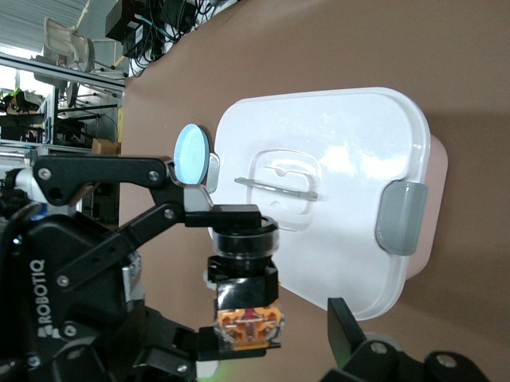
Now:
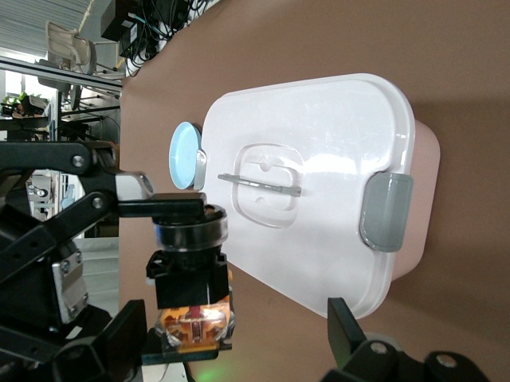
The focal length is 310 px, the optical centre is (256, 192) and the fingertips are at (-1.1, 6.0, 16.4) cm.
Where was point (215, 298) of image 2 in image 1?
[267, 301]
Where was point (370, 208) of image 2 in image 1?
[386, 214]
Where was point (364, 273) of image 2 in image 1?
[379, 275]
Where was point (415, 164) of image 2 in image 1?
[428, 173]
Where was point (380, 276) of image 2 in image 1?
[394, 278]
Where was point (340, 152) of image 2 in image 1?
[358, 160]
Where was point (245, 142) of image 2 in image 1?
[261, 147]
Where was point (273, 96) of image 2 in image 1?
[290, 105]
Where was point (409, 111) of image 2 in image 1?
[425, 123]
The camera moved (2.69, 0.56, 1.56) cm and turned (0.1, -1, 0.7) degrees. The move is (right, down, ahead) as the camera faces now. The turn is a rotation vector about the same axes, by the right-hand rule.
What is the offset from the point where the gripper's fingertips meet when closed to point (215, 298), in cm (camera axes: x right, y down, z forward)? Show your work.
Match in image 1: (267, 301)
Lens distortion: small
With the camera's turn undone = (267, 301) rotated by (-0.1, 1, -0.7) degrees = (274, 302)
Parallax in x = 274 - 215 = 59 px
Pixels from centre = 274 - 256 = 18 px
Depth = (focal length * move right - pixels from centre * move ahead) / parallax = (310 * 2.69 - 18 * 1.56) / 59 = (833.9 - 28.08) / 59 = 805.82 / 59 = 13.7 cm
Right of the camera = (x - centre x) * depth / focal length = (215 - 256) * 13.7 / 310 = -1.8 cm
Down from the camera = (y - centre y) * depth / focal length = (298 - 192) * 13.7 / 310 = 4.7 cm
Offset = (right, down, depth) - fingertips = (-1.8, 4.7, 13.7) - (-1.1, 6.0, 16.4) = (-0.7, -1.3, -2.7) cm
Between the fingers? maybe
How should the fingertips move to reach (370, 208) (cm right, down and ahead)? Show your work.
Match in image 1: (386, 214)
Lens distortion: small
With the camera's turn undone = (386, 214) rotated by (-0.1, 1, -0.7) degrees = (393, 213)
Parallax in x = 393 - 370 = 23 px
Pixels from centre = 393 - 256 = 137 px
Depth = (focal length * move right - pixels from centre * move ahead) / parallax = (310 * 2.69 - 137 * 1.56) / 23 = (833.9 - 213.72) / 23 = 620.18 / 23 = 27.0 cm
Right of the camera = (x - centre x) * depth / focal length = (370 - 256) * 27.0 / 310 = 9.9 cm
Down from the camera = (y - centre y) * depth / focal length = (208 - 192) * 27.0 / 310 = 1.4 cm
Offset = (right, down, depth) - fingertips = (9.9, 1.4, 27.0) - (-1.1, 6.0, 16.4) = (11.0, -4.6, 10.6) cm
Between the fingers? no
